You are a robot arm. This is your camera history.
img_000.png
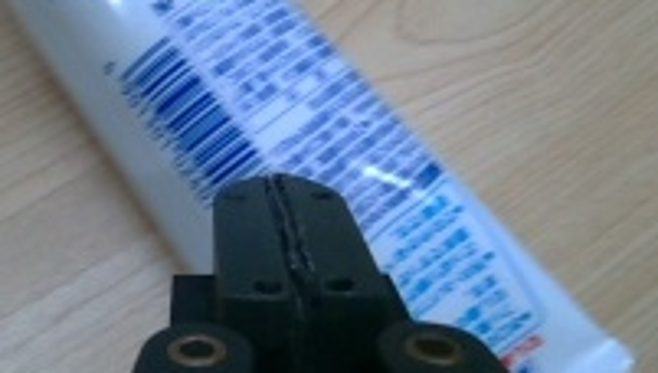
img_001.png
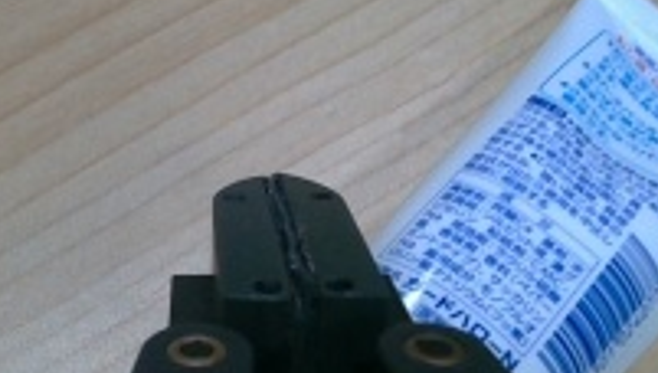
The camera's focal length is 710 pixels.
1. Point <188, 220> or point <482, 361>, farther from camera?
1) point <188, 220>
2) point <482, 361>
1) point <188, 220>
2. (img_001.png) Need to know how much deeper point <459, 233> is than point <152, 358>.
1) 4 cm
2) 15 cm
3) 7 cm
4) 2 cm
3) 7 cm
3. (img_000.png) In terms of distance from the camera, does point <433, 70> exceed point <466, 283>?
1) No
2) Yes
2) Yes
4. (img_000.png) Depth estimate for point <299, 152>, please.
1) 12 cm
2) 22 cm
1) 12 cm
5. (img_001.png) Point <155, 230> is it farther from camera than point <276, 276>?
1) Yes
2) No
1) Yes
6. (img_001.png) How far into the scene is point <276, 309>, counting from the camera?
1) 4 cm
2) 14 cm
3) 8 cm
3) 8 cm
